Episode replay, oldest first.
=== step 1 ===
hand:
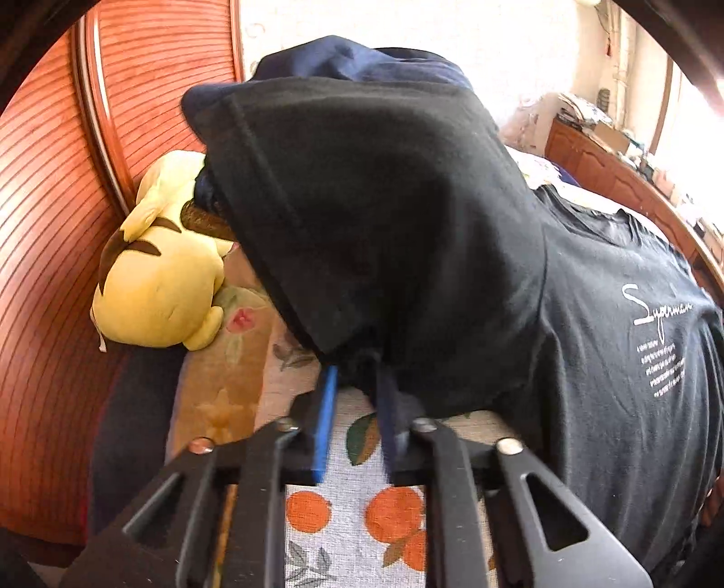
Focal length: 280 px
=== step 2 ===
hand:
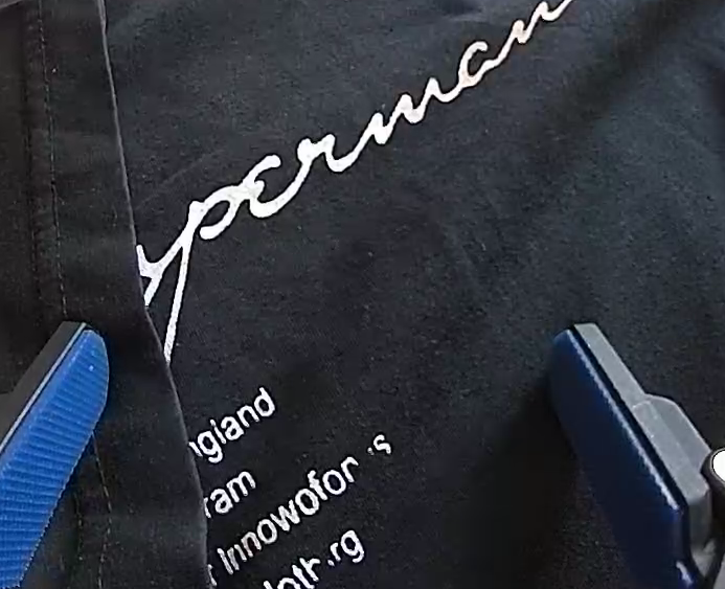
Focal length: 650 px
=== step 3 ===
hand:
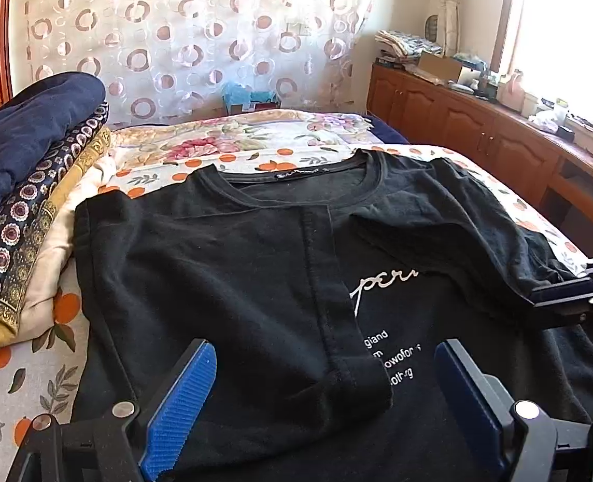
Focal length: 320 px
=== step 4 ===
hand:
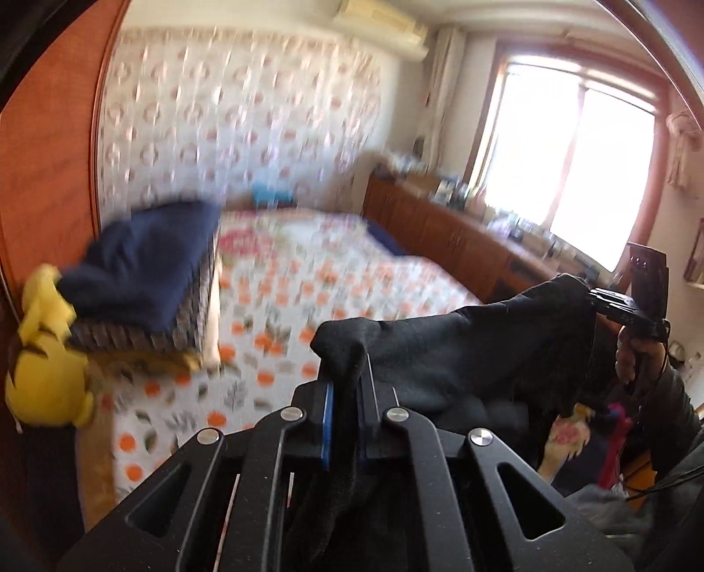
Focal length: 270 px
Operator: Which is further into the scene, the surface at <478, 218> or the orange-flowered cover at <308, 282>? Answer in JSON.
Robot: {"value": "surface at <478, 218>"}
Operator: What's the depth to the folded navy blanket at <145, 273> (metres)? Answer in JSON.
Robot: {"value_m": 0.238}
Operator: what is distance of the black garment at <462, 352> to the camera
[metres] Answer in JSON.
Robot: {"value_m": 0.143}
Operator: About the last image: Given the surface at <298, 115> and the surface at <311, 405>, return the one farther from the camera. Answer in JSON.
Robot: {"value": "surface at <298, 115>"}
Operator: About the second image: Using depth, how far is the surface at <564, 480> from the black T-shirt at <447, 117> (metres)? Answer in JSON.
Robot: {"value_m": 0.080}
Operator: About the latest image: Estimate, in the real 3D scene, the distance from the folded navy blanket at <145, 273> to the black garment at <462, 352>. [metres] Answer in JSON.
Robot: {"value_m": 0.307}
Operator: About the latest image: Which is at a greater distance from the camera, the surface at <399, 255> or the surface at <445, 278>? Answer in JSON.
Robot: {"value": "surface at <399, 255>"}
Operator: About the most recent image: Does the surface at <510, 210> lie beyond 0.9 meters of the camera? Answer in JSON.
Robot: {"value": true}
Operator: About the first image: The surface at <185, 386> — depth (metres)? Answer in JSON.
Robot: {"value_m": 0.337}
